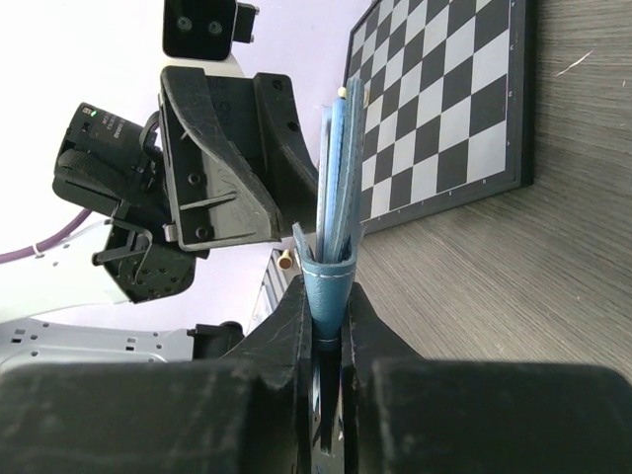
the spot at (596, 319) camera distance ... 21.3 cm
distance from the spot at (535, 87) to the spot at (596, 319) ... 16.2 cm
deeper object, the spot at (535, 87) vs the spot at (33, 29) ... The spot at (33, 29)
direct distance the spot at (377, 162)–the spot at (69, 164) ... 27.5 cm
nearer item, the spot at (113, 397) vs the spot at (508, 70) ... The spot at (113, 397)
